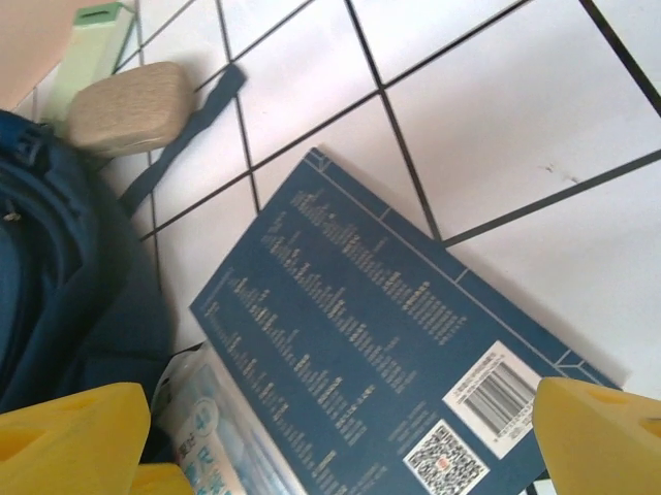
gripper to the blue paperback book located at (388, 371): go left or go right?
right
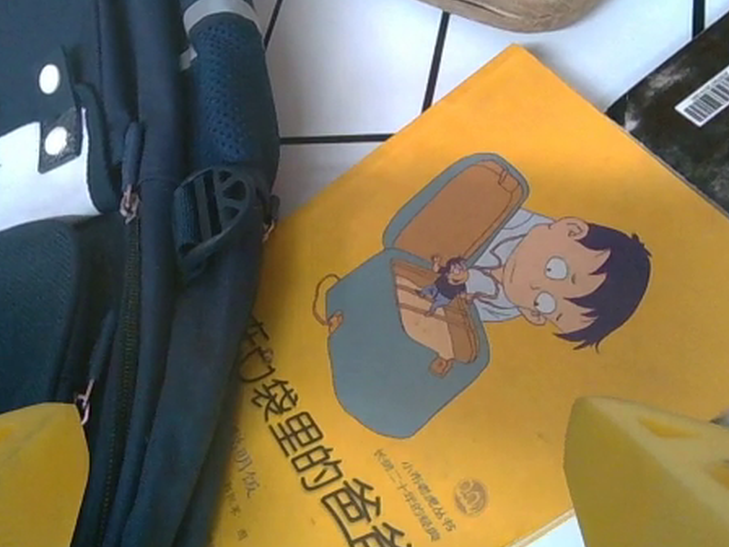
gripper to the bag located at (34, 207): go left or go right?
left
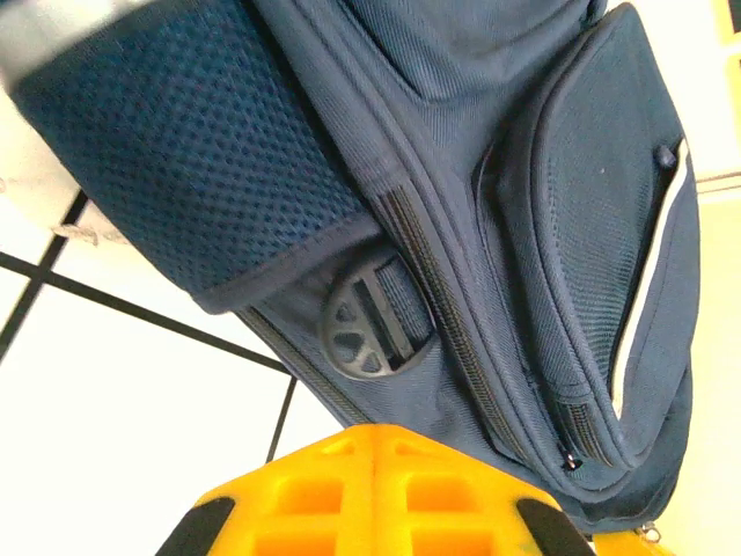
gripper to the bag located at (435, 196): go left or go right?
right
